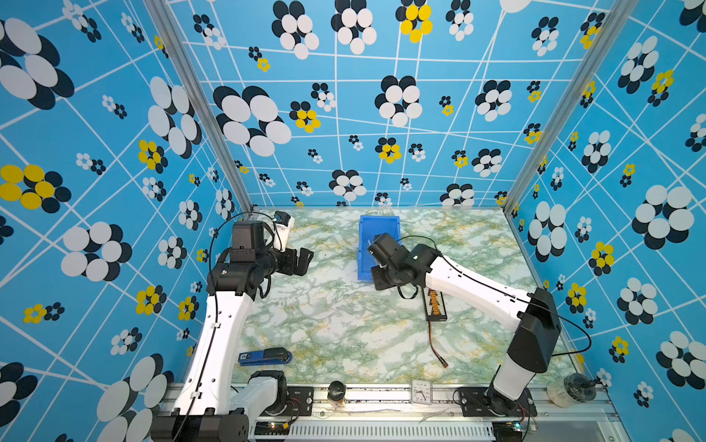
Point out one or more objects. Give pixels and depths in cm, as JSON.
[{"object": "red black wire", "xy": [442, 361], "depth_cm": 81.6}, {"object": "small white clock", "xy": [421, 390], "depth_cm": 75.5}, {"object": "dark lid glass jar", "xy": [337, 390], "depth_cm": 67.8}]
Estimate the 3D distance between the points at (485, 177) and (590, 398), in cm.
78.7
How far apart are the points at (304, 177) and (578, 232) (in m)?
1.00
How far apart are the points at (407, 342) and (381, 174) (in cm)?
65.6
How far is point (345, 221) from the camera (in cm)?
117.9
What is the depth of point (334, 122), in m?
0.96
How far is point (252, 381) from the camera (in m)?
0.62
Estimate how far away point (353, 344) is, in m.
0.85
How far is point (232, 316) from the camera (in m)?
0.45
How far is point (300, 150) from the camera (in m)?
1.05
